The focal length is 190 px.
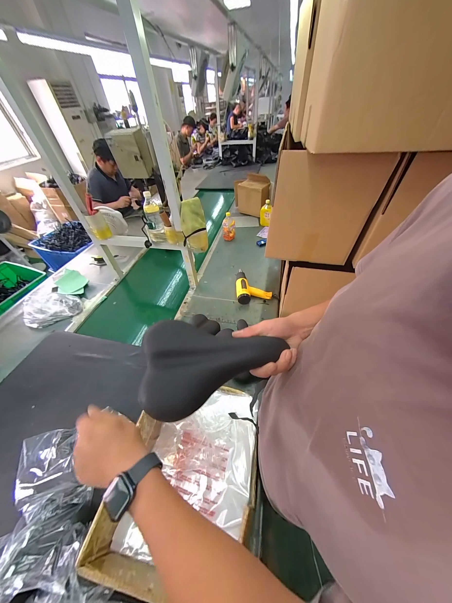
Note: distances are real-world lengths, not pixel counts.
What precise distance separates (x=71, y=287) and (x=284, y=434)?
55.85 inches

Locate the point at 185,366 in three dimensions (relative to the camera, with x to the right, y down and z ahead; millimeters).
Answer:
(-64, 102, 304)

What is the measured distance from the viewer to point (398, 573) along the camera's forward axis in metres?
0.128

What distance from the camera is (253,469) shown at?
1.745ft

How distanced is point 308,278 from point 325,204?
0.835 ft

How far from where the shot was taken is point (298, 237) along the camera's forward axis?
72.4 centimetres

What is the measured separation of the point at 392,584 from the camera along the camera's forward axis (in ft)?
0.424

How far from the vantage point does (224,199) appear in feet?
7.713

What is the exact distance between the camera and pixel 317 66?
0.525 m

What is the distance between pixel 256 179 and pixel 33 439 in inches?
80.92

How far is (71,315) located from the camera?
1.084 m

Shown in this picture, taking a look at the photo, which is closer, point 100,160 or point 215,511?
point 215,511

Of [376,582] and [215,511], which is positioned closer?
[376,582]

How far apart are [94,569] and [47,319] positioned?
1086 millimetres

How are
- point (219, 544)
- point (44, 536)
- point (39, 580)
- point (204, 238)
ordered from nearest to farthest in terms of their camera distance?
point (219, 544) < point (39, 580) < point (44, 536) < point (204, 238)

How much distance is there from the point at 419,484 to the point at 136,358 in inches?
36.95

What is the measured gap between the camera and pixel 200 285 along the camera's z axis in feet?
3.927

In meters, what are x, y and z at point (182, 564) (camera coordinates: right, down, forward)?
(-0.050, 0.305, 0.224)

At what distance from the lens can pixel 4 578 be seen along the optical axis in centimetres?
40.8

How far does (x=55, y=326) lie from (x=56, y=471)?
2.524ft

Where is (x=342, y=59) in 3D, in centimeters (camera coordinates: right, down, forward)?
(21.2, -43.9, 35.1)

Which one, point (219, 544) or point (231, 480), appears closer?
point (219, 544)

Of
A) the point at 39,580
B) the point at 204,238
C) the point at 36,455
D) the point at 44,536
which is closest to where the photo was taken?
the point at 39,580
